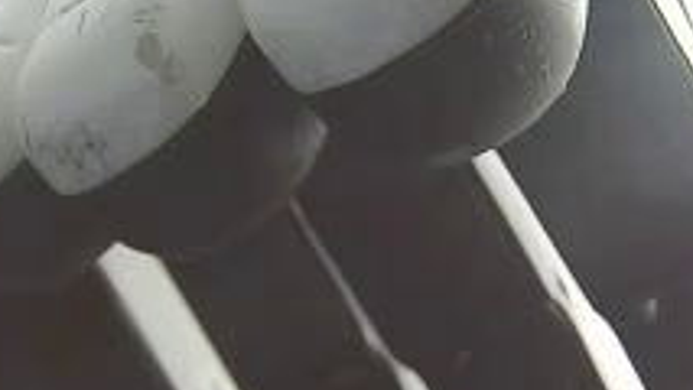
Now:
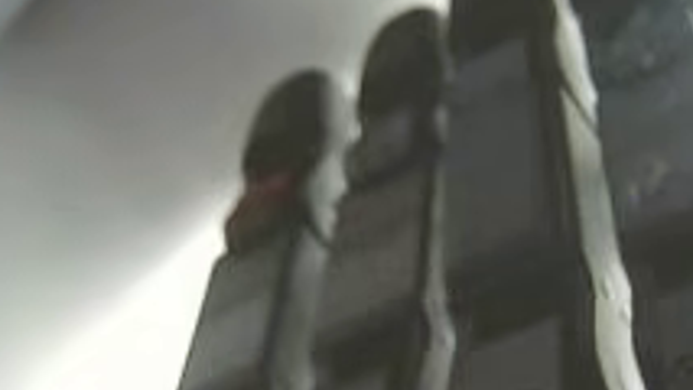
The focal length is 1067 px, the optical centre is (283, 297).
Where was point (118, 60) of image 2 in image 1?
out of view
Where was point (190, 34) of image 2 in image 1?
out of view
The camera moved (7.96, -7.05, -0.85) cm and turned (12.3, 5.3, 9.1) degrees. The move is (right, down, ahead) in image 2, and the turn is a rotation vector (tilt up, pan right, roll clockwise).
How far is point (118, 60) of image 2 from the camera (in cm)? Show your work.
In image 1: out of view, so can't triangulate
Estimated depth ≈ 37.9 cm
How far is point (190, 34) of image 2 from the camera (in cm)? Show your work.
In image 1: out of view, so can't triangulate
Estimated depth ≈ 36.3 cm
